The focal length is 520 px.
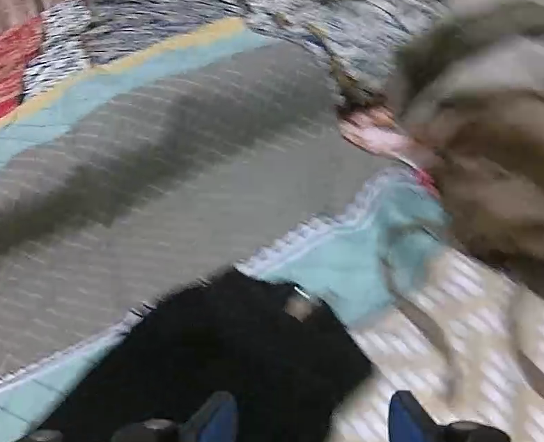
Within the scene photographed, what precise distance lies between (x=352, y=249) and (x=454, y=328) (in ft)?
0.27

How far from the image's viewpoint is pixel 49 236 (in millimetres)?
349

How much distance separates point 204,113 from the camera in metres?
0.38

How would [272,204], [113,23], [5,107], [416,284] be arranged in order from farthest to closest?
[113,23] → [5,107] → [272,204] → [416,284]

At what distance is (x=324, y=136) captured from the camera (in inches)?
15.45

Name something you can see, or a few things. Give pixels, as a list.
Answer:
- pants (237, 361)

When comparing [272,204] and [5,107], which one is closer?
[272,204]

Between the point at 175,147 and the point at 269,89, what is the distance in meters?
0.08

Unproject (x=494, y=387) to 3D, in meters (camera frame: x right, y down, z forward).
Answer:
(0.090, 0.066, 0.191)

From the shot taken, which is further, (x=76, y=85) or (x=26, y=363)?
(x=76, y=85)

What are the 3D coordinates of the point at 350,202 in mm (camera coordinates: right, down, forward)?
(48, -12, 322)

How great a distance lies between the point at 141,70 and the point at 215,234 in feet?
0.55

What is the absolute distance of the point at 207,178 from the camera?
1.224ft

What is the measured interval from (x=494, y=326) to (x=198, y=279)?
165 mm

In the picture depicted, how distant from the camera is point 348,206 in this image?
0.32m

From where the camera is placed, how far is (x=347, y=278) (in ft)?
0.88

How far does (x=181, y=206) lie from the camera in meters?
0.36

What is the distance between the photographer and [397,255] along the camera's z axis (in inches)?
10.70
